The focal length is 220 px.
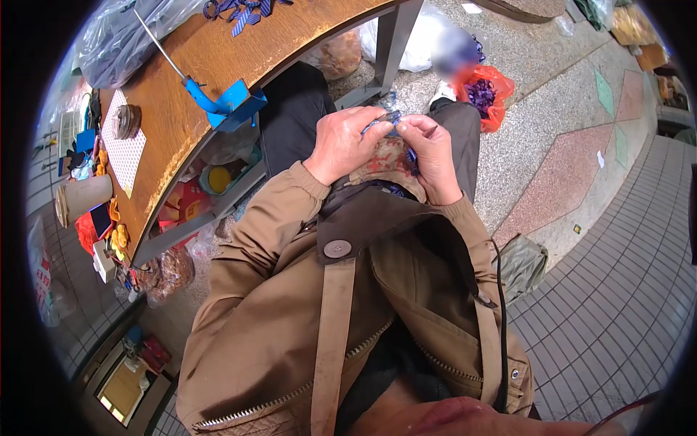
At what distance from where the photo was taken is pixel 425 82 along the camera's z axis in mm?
816

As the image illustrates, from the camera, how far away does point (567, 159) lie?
855mm

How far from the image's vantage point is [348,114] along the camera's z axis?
26.8 cm

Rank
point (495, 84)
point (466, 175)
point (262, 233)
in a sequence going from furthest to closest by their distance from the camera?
point (495, 84)
point (466, 175)
point (262, 233)

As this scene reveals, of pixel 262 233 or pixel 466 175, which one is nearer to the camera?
pixel 262 233

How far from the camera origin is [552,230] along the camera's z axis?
38.85 inches

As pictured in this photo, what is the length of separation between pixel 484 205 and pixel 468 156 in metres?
0.633

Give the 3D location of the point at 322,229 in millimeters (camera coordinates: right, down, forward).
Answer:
(-48, 14, 230)

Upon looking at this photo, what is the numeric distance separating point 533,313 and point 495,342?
1259mm

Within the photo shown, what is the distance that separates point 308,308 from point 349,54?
924 mm

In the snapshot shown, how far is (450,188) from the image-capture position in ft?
0.992

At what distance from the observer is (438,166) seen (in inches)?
11.43

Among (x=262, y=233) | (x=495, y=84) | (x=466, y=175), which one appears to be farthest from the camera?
(x=495, y=84)

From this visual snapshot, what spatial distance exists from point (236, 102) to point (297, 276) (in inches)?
8.34

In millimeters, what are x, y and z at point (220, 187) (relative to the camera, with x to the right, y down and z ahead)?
(-596, -118, 752)

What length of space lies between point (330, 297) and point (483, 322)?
0.141m

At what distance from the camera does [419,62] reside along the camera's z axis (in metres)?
0.702

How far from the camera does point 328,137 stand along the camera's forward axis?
0.276 metres

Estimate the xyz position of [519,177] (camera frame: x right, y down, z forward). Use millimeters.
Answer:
(758, -193, 922)

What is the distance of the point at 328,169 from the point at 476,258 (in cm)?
26.8

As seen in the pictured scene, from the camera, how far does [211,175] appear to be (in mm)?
741
